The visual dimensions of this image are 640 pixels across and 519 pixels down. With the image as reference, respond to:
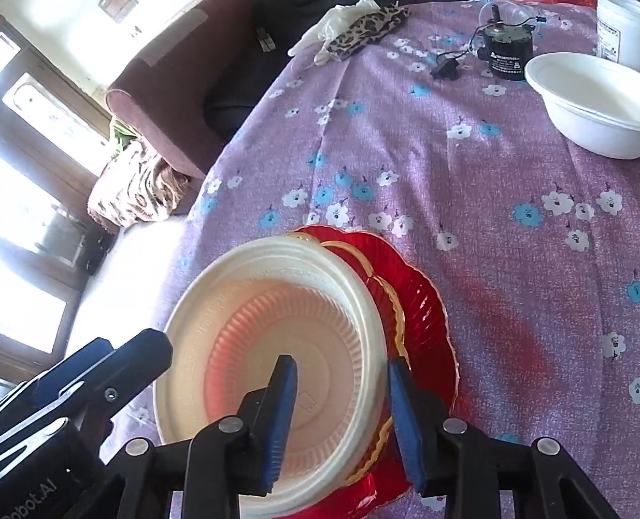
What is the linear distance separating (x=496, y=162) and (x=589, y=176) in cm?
8.6

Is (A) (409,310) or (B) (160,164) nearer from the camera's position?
(A) (409,310)

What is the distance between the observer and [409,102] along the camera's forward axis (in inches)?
12.43

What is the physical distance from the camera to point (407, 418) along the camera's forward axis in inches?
3.20

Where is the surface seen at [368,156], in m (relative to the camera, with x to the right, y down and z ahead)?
(0.046, -0.102, 0.299)

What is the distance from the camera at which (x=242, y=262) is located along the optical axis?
18.3 centimetres

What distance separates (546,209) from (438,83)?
0.678 ft

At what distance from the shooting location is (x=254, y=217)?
1.088ft

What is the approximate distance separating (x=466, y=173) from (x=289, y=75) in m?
0.364

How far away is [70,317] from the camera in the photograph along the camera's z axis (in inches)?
87.22

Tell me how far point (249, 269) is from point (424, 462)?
0.145 m

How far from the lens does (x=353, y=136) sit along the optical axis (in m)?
0.323

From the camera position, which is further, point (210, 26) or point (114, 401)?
point (210, 26)

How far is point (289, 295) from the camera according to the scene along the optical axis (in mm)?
183

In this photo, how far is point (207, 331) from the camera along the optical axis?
0.618 feet

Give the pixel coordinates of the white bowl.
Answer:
(603,106)

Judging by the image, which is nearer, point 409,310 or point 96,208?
point 409,310

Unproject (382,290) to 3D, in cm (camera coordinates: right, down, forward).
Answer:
(3.1, 1.5, 15.6)
